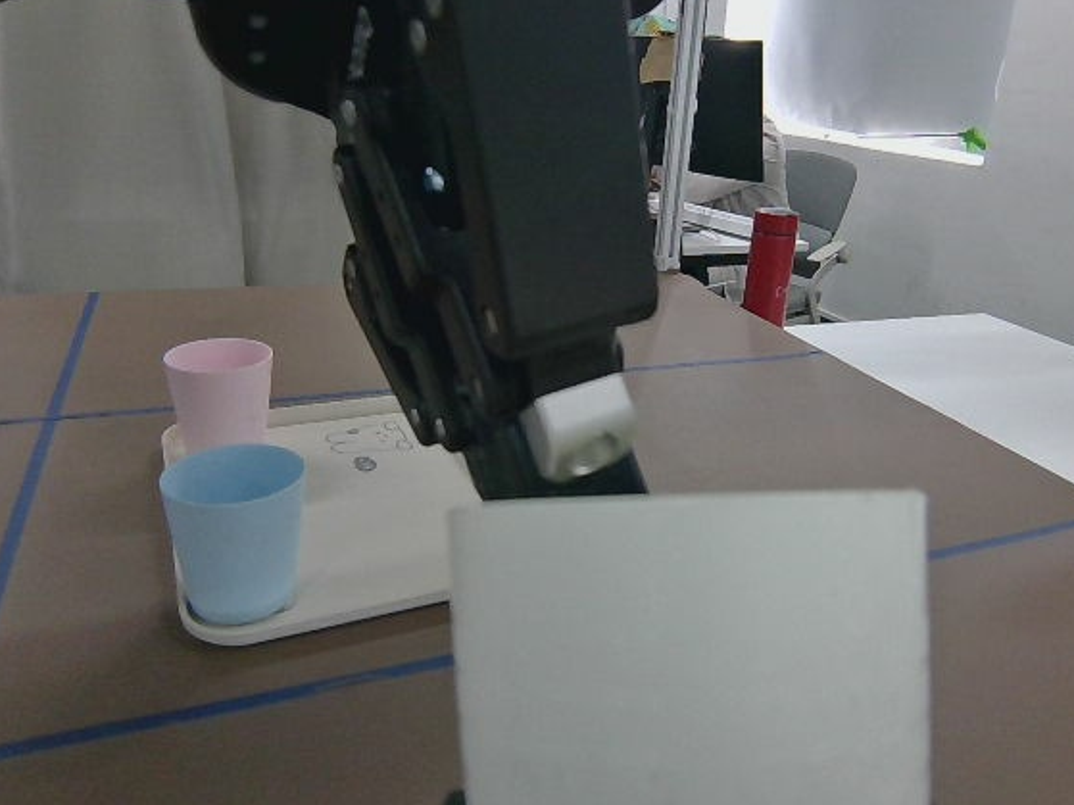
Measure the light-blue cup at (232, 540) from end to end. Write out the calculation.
Actual span ≈ 10.0 cm
Edge pixels: (232, 446), (232, 623)
Apparent span = 623 - 446 = 177 px
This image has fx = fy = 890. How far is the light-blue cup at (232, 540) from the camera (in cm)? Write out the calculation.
Depth = focal length · actual span / apparent span = 890 · 10.0 / 177 = 50.3 cm
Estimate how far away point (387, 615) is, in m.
0.525
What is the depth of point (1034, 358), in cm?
144.0
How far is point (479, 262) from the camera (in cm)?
17.3
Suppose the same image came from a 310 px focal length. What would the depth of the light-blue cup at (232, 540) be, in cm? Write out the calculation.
Depth = focal length · actual span / apparent span = 310 · 10.0 / 177 = 17.5 cm
